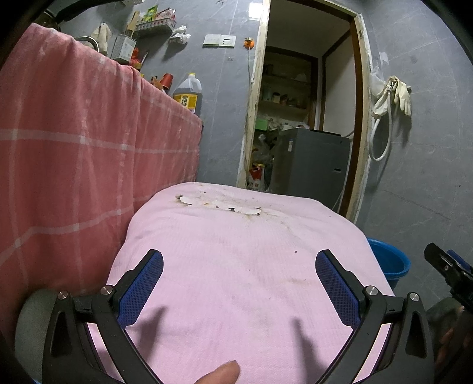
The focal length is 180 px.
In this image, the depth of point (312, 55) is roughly 168.1 centimetres.
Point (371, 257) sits 24.5 centimetres from the camera.
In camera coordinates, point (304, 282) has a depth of 17.1 centimetres.
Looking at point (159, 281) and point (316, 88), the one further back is point (316, 88).
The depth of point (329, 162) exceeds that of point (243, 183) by 32.5 centimetres.
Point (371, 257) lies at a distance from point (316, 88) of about 230.0 centimetres.
